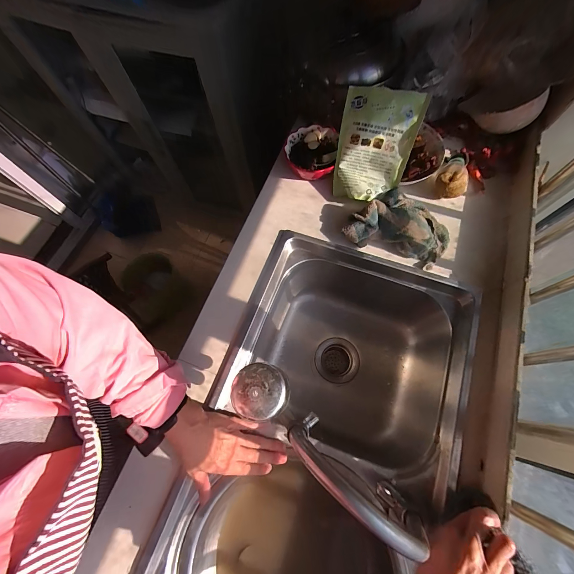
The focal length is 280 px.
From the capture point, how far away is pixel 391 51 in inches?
23.30

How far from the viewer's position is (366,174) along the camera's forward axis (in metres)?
0.58

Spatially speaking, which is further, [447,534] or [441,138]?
[441,138]

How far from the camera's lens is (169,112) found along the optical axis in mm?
932

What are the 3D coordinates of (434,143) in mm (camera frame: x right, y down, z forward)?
(343, -333, 639)

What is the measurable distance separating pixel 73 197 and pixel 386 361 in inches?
60.45

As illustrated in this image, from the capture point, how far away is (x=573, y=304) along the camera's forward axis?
1.824 ft

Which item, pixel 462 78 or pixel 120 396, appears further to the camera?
pixel 462 78

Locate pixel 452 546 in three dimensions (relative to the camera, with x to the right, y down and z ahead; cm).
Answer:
(20.2, 31.8, 33.8)

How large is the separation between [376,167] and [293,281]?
309 millimetres

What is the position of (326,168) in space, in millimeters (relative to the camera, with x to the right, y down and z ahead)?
(85, -255, 595)

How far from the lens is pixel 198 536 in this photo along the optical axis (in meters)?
0.44

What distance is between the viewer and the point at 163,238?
1493mm

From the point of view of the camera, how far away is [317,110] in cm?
65.4

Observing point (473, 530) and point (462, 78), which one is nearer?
point (473, 530)

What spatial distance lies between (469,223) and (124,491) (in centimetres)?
81.6

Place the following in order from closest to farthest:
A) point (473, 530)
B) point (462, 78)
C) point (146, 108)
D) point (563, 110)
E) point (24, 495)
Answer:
point (24, 495) < point (473, 530) < point (563, 110) < point (462, 78) < point (146, 108)

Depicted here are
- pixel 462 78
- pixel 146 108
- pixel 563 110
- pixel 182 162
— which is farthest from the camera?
pixel 182 162

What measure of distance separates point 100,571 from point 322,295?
2.002 ft

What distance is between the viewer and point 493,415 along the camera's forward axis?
0.44m

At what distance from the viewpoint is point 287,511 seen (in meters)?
0.50

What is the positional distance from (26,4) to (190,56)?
0.49m

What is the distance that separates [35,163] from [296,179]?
4.014 feet
